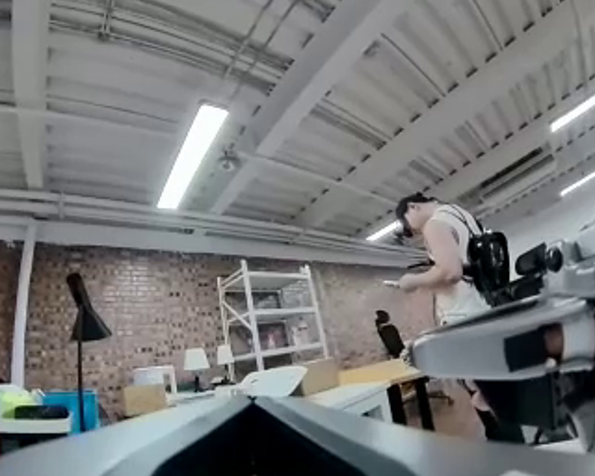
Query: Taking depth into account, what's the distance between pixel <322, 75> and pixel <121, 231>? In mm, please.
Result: I get 2611 mm.
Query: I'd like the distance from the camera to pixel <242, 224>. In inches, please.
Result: Roughly 136.9 in.
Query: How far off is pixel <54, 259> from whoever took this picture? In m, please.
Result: 2.235 m or so.
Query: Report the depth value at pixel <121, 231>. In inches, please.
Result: Looks like 112.1 in.
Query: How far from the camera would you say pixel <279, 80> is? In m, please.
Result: It's 2.221 m away.
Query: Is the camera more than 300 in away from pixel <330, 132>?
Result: nope
